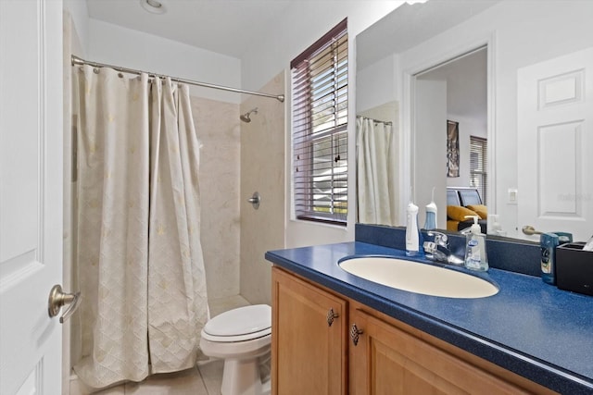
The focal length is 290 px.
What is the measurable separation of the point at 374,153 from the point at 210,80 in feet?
7.06

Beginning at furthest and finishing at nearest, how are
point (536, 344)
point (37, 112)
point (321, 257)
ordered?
point (321, 257), point (37, 112), point (536, 344)

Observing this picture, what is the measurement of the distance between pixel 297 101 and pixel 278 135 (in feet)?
1.07

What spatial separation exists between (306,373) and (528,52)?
1249 mm

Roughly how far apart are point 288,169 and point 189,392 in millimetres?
1517

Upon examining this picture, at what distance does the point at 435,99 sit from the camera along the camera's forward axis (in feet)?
3.93

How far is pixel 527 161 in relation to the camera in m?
0.89

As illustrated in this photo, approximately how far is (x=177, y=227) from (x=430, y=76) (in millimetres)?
1597

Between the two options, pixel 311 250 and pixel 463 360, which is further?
pixel 311 250

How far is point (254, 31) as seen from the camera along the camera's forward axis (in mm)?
2455

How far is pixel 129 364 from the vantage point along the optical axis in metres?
1.68

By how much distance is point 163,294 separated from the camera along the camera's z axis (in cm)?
178

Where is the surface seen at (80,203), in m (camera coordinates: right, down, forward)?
(-1.27, 0.03, 1.69)

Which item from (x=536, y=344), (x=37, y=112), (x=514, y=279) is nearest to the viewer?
(x=536, y=344)

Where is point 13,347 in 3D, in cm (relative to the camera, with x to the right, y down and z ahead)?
(-47, 25, 48)

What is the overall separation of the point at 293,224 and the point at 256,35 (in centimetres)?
170

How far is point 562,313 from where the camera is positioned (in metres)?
0.60

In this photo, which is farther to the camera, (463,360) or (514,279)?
(514,279)

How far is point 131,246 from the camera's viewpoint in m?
1.71

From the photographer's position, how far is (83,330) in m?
1.74

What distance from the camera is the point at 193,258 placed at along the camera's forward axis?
6.15 ft

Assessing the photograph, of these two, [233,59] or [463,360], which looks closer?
[463,360]

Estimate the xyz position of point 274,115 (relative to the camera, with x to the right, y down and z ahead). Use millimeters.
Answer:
(-172, -653, 2283)
